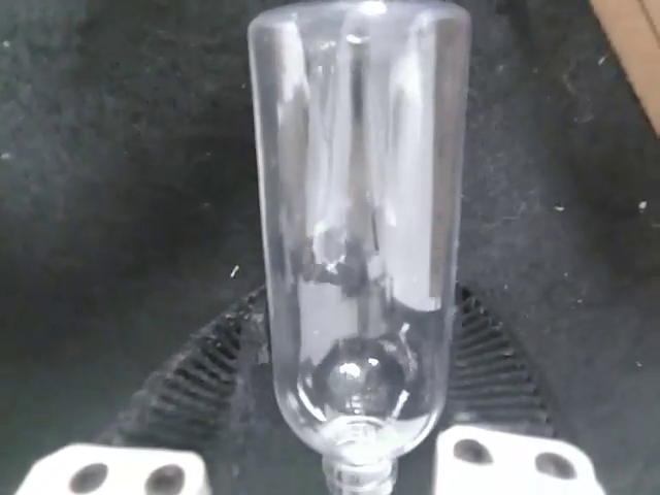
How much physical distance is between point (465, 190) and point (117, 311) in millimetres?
100

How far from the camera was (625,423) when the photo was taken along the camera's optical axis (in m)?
0.144

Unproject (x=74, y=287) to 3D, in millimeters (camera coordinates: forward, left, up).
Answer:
(128, 68, -13)

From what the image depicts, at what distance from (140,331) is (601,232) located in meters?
0.129

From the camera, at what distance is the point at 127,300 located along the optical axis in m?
0.130

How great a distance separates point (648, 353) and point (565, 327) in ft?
0.089

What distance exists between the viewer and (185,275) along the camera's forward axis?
0.128 meters

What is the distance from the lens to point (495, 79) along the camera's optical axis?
0.377 ft

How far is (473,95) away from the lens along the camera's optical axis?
0.380ft

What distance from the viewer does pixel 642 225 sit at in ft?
0.413

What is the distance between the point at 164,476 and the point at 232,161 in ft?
0.239

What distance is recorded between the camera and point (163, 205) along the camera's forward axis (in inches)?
4.81

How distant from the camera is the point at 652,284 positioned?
0.131 meters

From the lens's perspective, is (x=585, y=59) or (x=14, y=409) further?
(x=14, y=409)

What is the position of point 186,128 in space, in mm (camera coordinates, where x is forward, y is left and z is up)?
(117, 34, 28)

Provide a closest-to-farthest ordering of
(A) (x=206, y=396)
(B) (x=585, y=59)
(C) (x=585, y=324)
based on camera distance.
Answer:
(A) (x=206, y=396) → (B) (x=585, y=59) → (C) (x=585, y=324)

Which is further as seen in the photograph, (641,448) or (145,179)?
(641,448)
